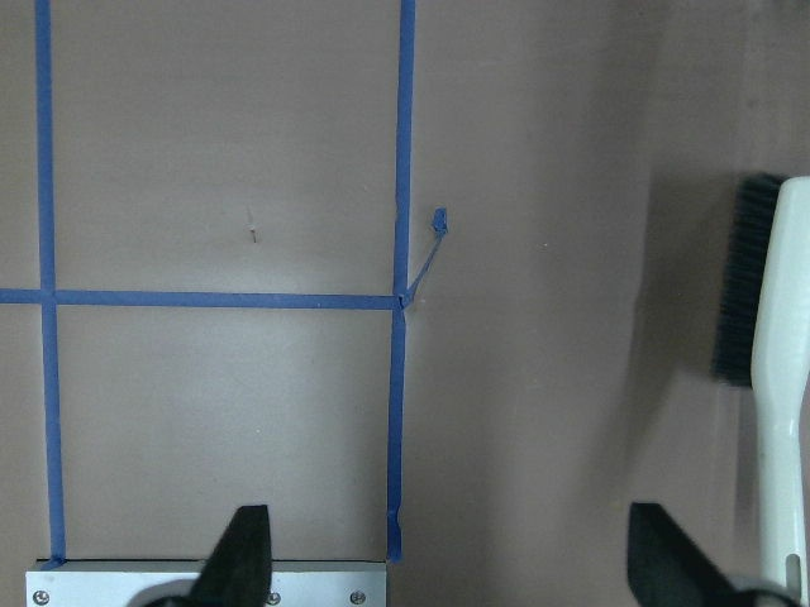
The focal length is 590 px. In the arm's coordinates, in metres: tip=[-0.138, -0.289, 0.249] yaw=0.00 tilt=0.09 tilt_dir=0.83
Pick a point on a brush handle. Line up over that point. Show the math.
Brush handle: at (780, 361)
Where the gripper would land: (406, 369)
Gap right in the image ~ 0.235 m
Gap up in the image ~ 0.009 m
Image right, in the arm's axes = (cos(yaw), sin(yaw)) = (cos(0.00), sin(0.00)) = (1.000, 0.000)
Image up, in the arm's axes = (-sin(yaw), cos(yaw)) = (0.000, 1.000)
Move = gap right * image right + gap up * image up = 0.235 * (1.000, 0.000) + 0.009 * (0.000, 1.000) = (0.235, 0.009) m
Target = tip + move = (-0.138, -0.289) + (0.235, 0.009) = (0.097, -0.280) m
Length of the move = sqrt(0.235**2 + 0.009**2) = 0.235 m
Lined up before moving (within 0.02 m)? 0.235 >= 0.02, so no
